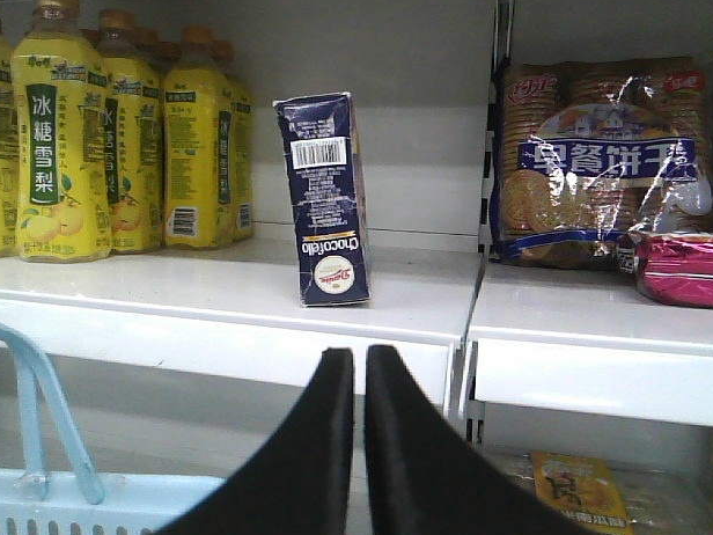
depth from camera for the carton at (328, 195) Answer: About 322 millimeters
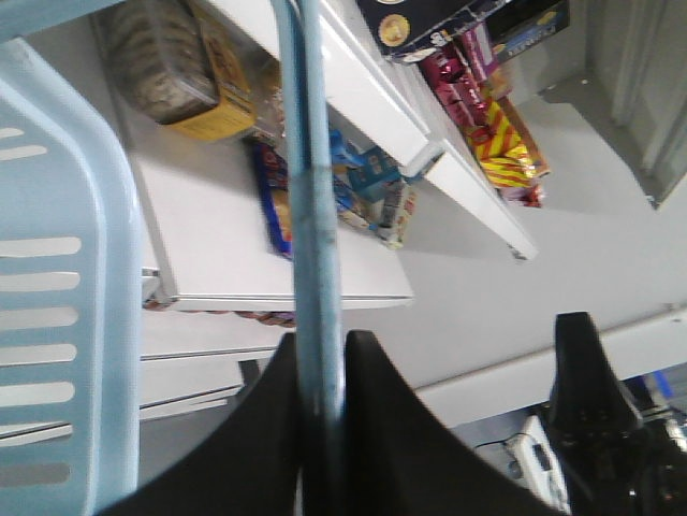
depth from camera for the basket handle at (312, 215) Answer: About 101 millimeters
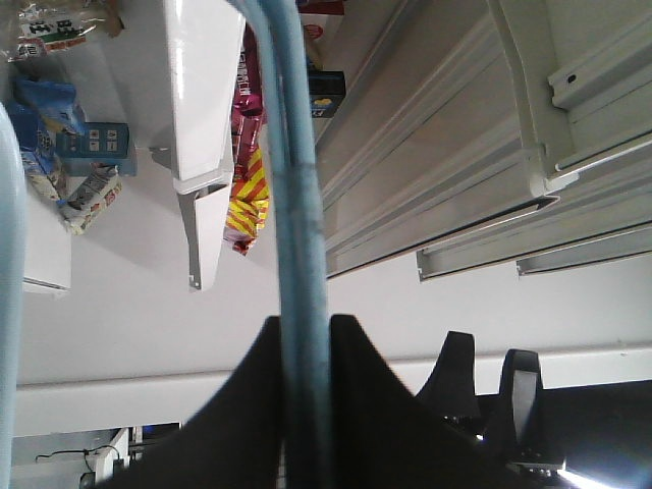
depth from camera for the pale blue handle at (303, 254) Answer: About 97 millimeters
